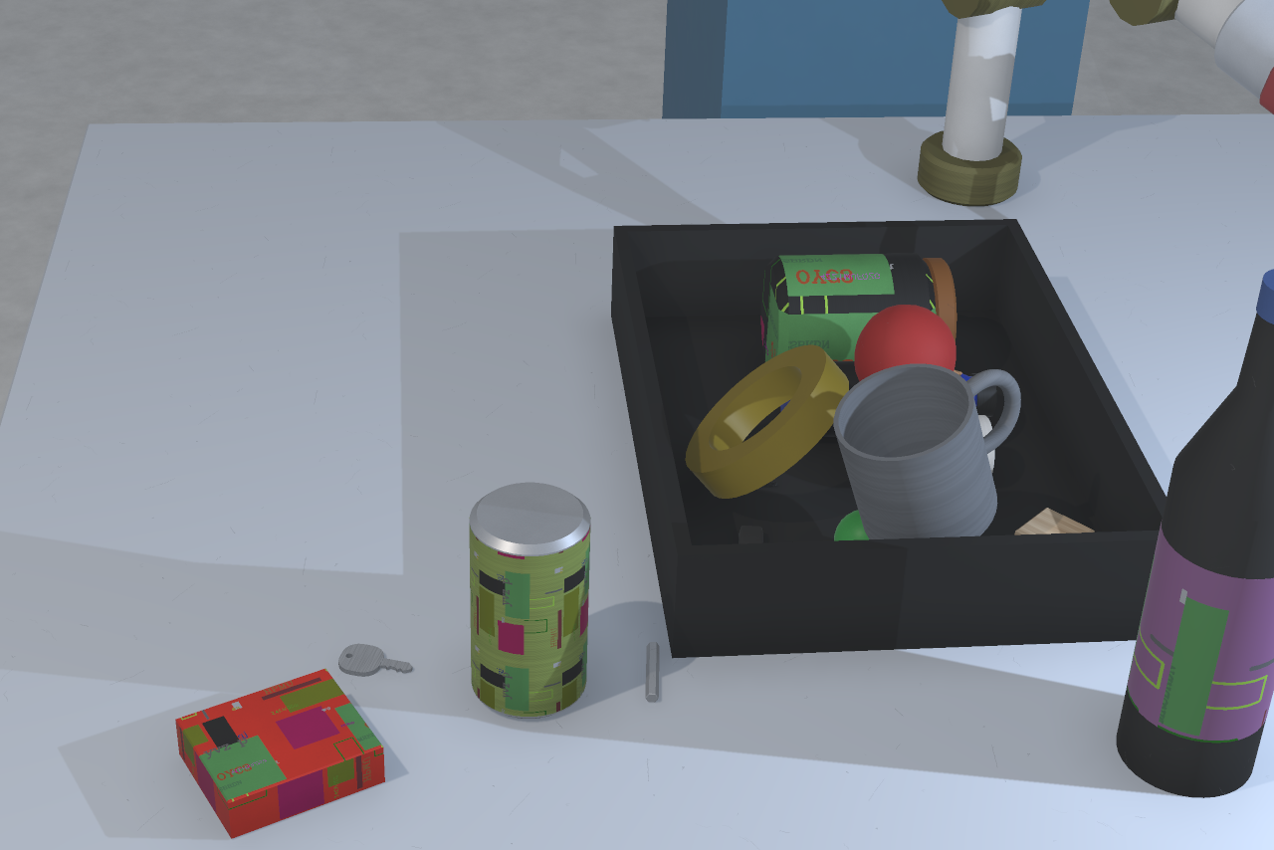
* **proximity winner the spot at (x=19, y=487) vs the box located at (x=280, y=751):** the box located at (x=280, y=751)
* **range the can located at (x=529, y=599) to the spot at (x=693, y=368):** 0.40 m
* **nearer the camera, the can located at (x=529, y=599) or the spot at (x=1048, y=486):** the can located at (x=529, y=599)
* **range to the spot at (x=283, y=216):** 1.67 m
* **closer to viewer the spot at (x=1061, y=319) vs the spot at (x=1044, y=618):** the spot at (x=1044, y=618)
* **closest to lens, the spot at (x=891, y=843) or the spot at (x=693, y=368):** the spot at (x=891, y=843)
